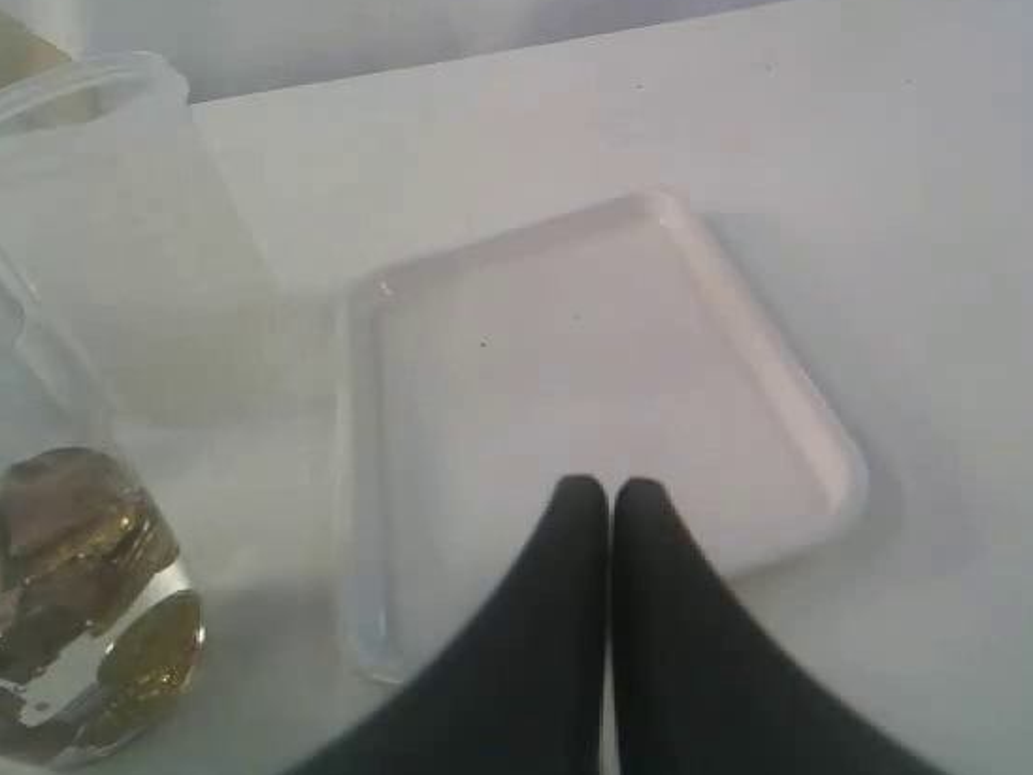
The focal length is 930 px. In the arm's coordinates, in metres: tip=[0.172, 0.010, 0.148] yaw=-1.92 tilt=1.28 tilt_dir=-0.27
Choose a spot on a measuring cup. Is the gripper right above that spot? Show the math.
Measuring cup: at (81, 621)
Going straight down, the gripper lands: below the picture
Offset right in the picture ≈ -0.191 m
Offset up in the picture ≈ 0.100 m
Picture right, in the arm's axes = (cos(yaw), sin(yaw)) = (cos(-1.92), sin(-1.92)) = (-0.342, -0.940)
Picture up, in the arm's axes = (-sin(yaw), cos(yaw)) = (0.940, -0.342)
Move = offset right × picture right + offset up × picture up = -0.191 × (-0.342, -0.940) + 0.100 × (0.940, -0.342) = (0.159, 0.145) m
New position = tip + move = (0.172, 0.010) + (0.159, 0.145) = (0.331, 0.155) m
Length of the move = √(0.159² + 0.145²) = 0.215 m
Lined up (within 0.02 m)? 0.215 ≥ 0.02, so no
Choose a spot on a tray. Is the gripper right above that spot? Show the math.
Tray: at (560, 346)
Going straight down, the gripper lands: below the picture
Offset right in the picture ≈ -0.056 m
Offset up in the picture ≈ 0.257 m
Picture right, in the arm's axes = (cos(yaw), sin(yaw)) = (cos(-1.92), sin(-1.92)) = (-0.342, -0.940)
Picture up, in the arm's axes = (-sin(yaw), cos(yaw)) = (0.940, -0.342)
Move = offset right × picture right + offset up × picture up = -0.056 × (-0.342, -0.940) + 0.257 × (0.940, -0.342) = (0.261, -0.035) m
New position = tip + move = (0.172, 0.010) + (0.261, -0.035) = (0.433, -0.025) m
Length of the move = √(0.261² + (-0.035)²) = 0.263 m
Lined up (within 0.02 m)? 0.263 ≥ 0.02, so no
